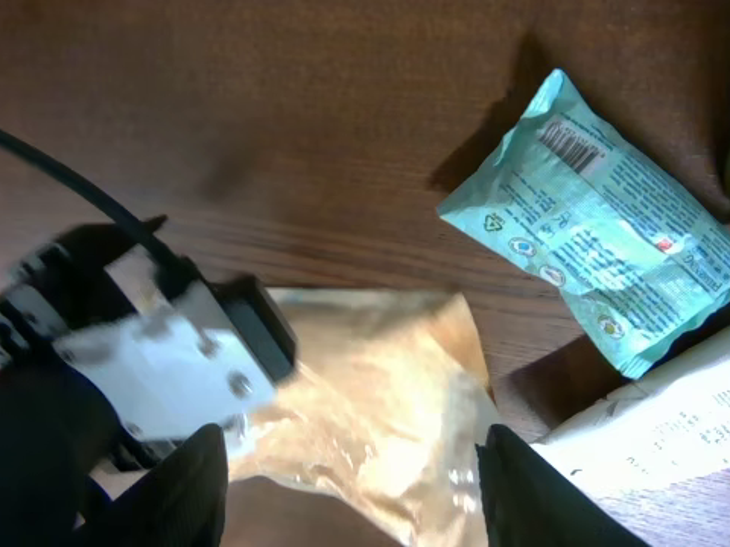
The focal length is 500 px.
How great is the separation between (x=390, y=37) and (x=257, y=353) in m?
0.166

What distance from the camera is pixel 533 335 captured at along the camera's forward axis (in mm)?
273

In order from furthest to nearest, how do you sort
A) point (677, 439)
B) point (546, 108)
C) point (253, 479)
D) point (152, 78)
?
1. point (253, 479)
2. point (152, 78)
3. point (677, 439)
4. point (546, 108)

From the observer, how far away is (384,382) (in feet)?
0.994

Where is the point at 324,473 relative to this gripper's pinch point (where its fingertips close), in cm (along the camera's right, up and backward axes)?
(-2.3, -9.9, -23.5)

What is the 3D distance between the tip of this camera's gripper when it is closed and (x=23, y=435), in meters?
0.083

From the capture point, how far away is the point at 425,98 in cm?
24.7

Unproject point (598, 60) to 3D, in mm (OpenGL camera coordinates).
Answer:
(106, 97, -225)

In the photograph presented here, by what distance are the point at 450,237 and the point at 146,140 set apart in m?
0.188

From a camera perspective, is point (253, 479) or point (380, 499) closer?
point (380, 499)

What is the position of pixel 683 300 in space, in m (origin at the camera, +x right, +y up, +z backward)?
(0.131, -0.011, -0.207)

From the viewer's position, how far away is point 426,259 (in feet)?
0.895

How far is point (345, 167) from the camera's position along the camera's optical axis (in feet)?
0.877

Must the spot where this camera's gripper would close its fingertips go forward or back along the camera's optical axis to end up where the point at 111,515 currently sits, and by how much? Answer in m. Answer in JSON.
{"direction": "back", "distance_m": 0.036}

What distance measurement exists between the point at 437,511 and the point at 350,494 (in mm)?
57

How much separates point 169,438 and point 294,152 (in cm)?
15.8

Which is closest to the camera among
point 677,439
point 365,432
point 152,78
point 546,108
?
point 546,108

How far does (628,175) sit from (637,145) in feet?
0.131

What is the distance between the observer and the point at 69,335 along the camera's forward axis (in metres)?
0.187

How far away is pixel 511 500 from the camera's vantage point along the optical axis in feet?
0.245

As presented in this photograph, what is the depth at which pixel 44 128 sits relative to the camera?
0.303 meters

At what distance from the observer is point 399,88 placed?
0.248 m

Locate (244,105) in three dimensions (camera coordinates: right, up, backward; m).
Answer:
(-0.067, 0.093, -0.269)

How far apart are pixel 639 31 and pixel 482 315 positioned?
0.499 ft

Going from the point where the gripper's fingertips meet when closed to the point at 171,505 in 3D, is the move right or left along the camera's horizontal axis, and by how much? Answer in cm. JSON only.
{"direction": "left", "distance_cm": 2.3}

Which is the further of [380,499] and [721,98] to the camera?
[380,499]
